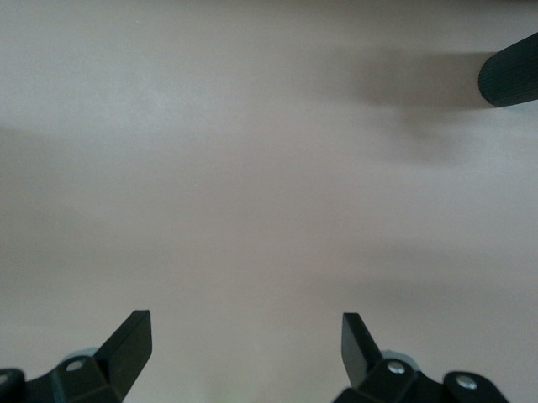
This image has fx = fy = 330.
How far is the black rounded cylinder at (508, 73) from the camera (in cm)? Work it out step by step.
True size ≈ 9.1 cm
Edge pixels: (508, 47), (508, 105)
Size in the image = 105 − 47 = 58 px
Distance from the camera = focal length × true size / size in the image = 330 × 9.1 / 58 = 51.8 cm
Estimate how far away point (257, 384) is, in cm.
67.2
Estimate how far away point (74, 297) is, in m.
0.66
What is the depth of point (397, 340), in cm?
64.7
